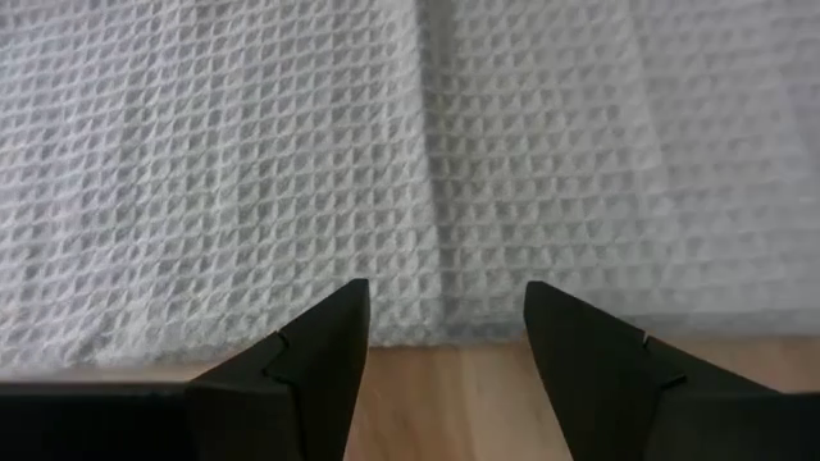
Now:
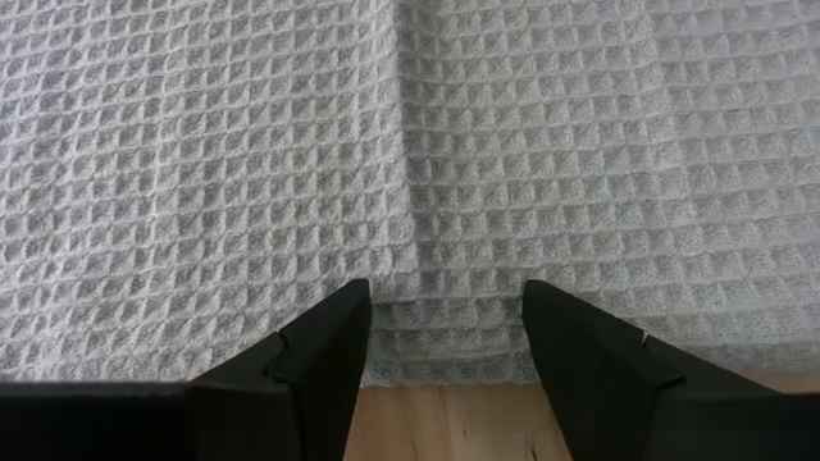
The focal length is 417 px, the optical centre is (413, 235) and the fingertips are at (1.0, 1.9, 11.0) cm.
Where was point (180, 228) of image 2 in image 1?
[239, 218]
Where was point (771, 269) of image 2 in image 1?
[739, 252]
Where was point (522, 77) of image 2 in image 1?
[526, 90]
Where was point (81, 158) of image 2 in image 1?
[157, 161]
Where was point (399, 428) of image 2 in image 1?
[421, 380]
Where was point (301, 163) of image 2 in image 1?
[340, 161]
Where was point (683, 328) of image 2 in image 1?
[664, 300]
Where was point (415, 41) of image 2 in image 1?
[435, 60]
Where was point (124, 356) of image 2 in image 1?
[198, 320]
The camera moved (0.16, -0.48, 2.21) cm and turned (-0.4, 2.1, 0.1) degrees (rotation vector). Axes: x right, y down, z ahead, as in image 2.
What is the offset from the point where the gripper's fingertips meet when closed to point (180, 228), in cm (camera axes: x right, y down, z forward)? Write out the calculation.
In image 1: (239, 218)
Lens distortion: small
With the camera's turn undone = (239, 218) rotated by (0.4, -2.1, -0.1) degrees = (221, 215)
Disparity in x = 221 - 180 = 41 px
Pixels from centre = 221 - 413 = -192 px
Depth = (focal length * move right - pixels from centre * move ahead) / disparity = (417 * 0.16 - (-192) * 2.21) / 41 = (66.72 - (-424.32)) / 41 = 491.04 / 41 = 12.0 cm
Right of the camera = (x - centre x) * depth / focal length = (180 - 413) * 12.0 / 417 = -6.7 cm
Down from the camera = (y - centre y) * depth / focal length = (228 - 235) * 12.0 / 417 = -0.2 cm
Offset = (right, down, depth) - fingertips = (-6.7, -0.2, 12.0) - (1.0, 1.9, 11.0) = (-7.7, -2.1, 1.0) cm
Between the fingers? no
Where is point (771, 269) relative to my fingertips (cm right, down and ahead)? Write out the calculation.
In image 1: (739, 252)
Lens distortion: small
With the camera's turn undone = (739, 252) rotated by (0.4, -2.1, -0.1) degrees = (715, 248)
Disparity in x = 715 - 771 = -56 px
Pixels from centre = 715 - 413 = 302 px
Depth = (focal length * move right - pixels from centre * move ahead) / disparity = (417 * 0.16 - 302 * 2.21) / (-56) = (66.72 - 667.42) / (-56) = -600.7 / (-56) = 10.7 cm
Right of the camera = (x - centre x) * depth / focal length = (771 - 413) * 10.7 / 417 = 9.2 cm
Down from the camera = (y - centre y) * depth / focal length = (269 - 235) * 10.7 / 417 = 0.9 cm
Offset = (right, down, depth) - fingertips = (9.2, 0.9, 10.7) - (1.0, 1.9, 11.0) = (8.2, -1.0, -0.3) cm
Between the fingers? no
